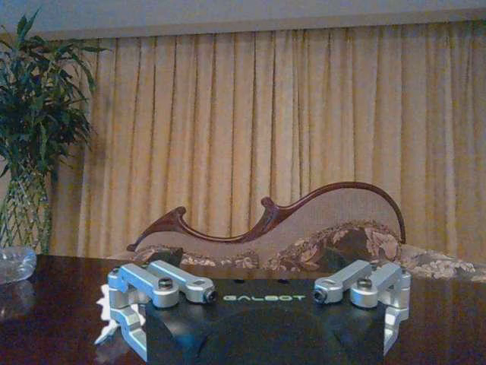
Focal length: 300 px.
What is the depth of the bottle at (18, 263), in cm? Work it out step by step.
True span ≈ 6.0 cm
Endpoints: (18, 246), (18, 280)
Span in pixels = 280 − 246 = 34 px
Distance from the camera = focal length × true span ÷ span in pixels = 300 × 6.0 ÷ 34 = 52.9 cm
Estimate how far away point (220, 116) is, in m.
2.46
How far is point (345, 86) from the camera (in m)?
2.37
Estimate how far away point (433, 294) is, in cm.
52.8
